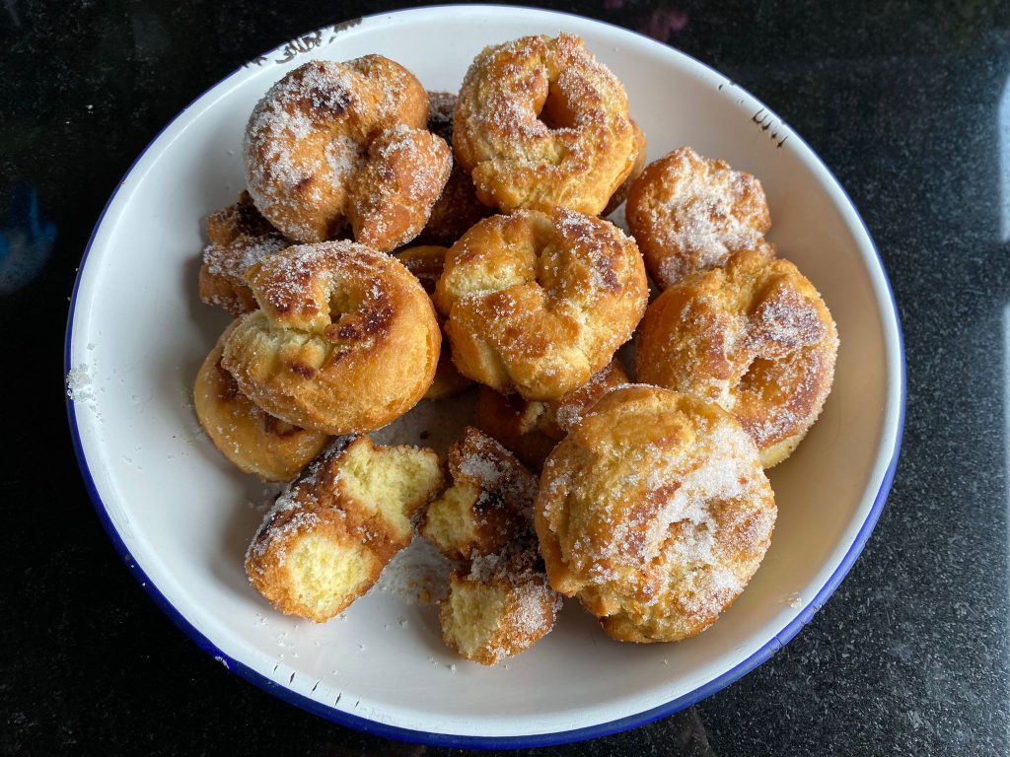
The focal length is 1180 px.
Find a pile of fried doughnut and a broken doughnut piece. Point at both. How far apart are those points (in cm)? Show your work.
Pile of fried doughnut: at (517, 316), depth ≈ 35.3 cm
Broken doughnut piece: at (340, 524), depth ≈ 36.9 cm
Difference in the image plane ≈ 8.5 cm
Depth difference = 36.9 - 35.3 = 1.6 cm
Straight-line distance = √(difference in the image plane² + depth difference²) = √(8.5² + 1.6²) = 8.6 cm
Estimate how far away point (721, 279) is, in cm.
38.2
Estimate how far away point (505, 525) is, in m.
0.367
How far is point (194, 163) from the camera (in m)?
0.401
